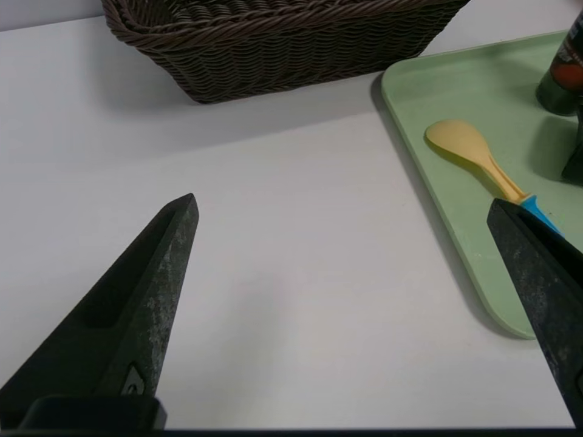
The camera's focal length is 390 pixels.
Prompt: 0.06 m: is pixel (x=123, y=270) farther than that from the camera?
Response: yes

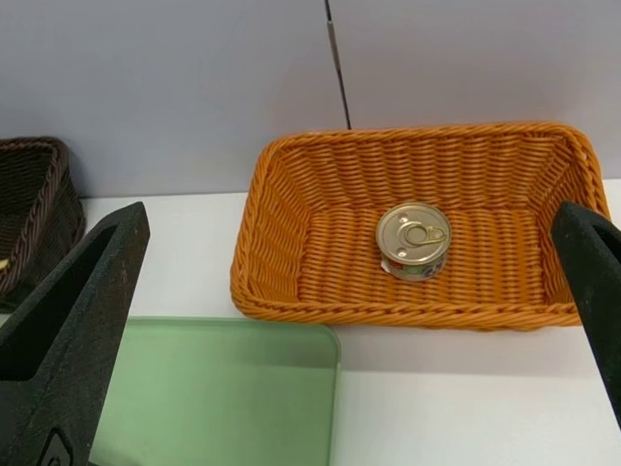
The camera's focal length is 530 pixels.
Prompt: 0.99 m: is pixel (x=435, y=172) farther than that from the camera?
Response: no

